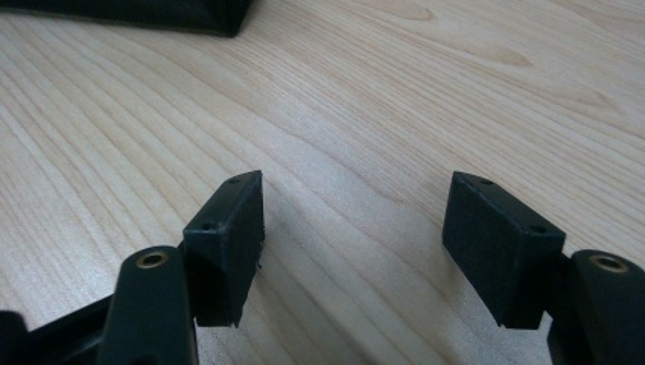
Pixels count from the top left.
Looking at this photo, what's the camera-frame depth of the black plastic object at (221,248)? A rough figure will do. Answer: about 72 millimetres
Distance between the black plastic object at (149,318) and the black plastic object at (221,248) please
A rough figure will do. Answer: about 20 millimetres
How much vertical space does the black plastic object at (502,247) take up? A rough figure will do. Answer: about 35 millimetres
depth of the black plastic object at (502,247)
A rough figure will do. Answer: about 76 millimetres
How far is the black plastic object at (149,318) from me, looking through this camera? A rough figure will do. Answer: about 57 millimetres
